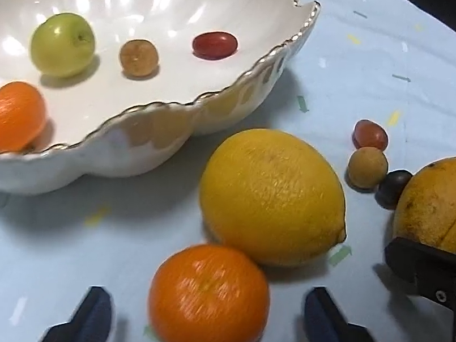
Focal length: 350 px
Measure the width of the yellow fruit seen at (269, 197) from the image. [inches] ~2.2 inches
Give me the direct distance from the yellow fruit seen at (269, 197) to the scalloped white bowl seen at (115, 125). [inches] ~2.3 inches
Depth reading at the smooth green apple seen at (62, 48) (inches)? ~8.0 inches
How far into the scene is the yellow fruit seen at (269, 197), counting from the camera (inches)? ~4.7 inches
